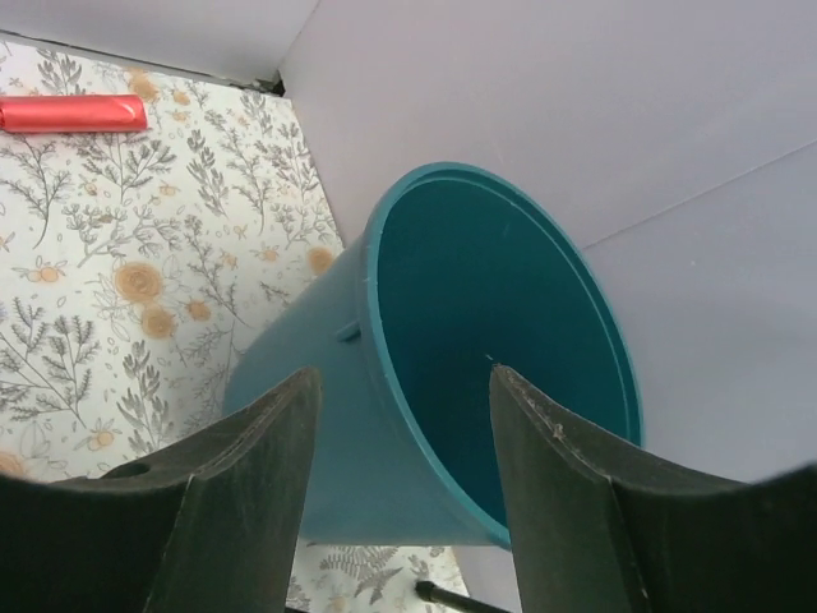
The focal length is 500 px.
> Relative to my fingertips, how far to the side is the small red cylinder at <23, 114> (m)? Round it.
Estimate: 0.32 m to the left.
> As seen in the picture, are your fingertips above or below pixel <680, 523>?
The fingertips appear above pixel <680, 523> in the picture.
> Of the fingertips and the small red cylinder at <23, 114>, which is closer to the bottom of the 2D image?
The fingertips are nearer the bottom of the 2D image than the small red cylinder at <23, 114>.
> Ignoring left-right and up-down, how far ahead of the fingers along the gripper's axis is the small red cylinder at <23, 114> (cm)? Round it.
The small red cylinder at <23, 114>: 31 cm.
